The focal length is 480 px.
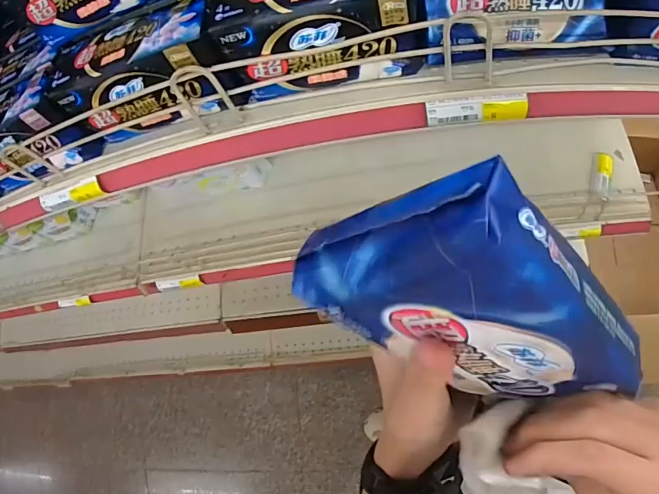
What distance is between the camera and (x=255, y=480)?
1.378 m

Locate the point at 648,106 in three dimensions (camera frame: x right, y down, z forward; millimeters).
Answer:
(262, -129, 324)

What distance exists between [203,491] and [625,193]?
4.763 ft

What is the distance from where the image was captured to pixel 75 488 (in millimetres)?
1422

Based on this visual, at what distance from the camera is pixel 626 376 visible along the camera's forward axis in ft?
0.590

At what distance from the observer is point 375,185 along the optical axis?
2.442ft

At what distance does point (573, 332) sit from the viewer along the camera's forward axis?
0.153 m

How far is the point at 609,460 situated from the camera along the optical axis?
0.161m

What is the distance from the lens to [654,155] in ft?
4.123

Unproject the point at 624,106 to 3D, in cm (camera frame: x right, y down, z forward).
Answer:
(23.6, -12.4, 32.5)

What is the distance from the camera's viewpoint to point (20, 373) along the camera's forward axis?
1.455 metres

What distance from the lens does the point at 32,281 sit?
2.514ft

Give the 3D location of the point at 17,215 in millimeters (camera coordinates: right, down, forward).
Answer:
(-334, -44, 430)

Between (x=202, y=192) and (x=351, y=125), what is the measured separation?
42.2cm

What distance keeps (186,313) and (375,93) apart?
805 mm
